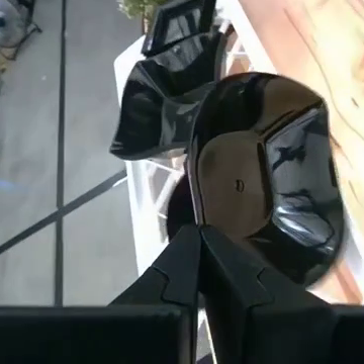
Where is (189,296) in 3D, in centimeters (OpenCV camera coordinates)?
(0.1, 2.2, 6.2)

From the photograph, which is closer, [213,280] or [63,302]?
[213,280]

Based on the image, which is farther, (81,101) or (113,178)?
(81,101)

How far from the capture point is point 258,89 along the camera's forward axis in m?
0.137

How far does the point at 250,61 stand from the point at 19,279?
7.187 ft

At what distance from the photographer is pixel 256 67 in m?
0.241

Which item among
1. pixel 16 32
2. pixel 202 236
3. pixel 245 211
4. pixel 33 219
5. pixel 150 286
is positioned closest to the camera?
pixel 150 286

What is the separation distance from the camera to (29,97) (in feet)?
9.715

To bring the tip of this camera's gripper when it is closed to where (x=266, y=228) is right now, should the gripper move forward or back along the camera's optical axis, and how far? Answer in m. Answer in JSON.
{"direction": "forward", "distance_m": 0.036}

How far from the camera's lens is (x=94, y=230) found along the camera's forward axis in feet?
5.838

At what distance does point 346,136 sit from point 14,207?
2503 millimetres

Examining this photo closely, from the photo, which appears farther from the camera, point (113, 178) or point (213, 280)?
point (113, 178)

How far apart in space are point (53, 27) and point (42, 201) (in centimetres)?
203.7

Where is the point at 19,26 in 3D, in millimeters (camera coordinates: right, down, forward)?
(-1675, -1600, 3309)

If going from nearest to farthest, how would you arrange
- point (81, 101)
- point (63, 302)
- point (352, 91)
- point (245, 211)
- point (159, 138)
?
point (245, 211) < point (159, 138) < point (352, 91) < point (63, 302) < point (81, 101)

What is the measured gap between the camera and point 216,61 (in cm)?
22.3

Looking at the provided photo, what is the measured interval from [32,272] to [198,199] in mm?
2145

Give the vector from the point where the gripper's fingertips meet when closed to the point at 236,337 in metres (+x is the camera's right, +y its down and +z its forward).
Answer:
(0.005, 0.011, -0.043)

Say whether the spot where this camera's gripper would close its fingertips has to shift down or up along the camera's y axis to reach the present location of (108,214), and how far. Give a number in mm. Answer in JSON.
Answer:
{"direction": "down", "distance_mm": 158}

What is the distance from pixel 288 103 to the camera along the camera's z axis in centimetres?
14.4

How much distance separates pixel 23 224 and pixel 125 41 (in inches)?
58.37

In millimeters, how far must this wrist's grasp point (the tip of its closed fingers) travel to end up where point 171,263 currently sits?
34

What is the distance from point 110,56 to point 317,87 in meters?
2.259

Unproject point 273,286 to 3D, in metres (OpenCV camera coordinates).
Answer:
(0.018, 0.021, 0.066)

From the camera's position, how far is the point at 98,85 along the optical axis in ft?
7.614

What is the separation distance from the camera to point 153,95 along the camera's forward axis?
0.834 feet

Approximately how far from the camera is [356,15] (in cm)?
38.3
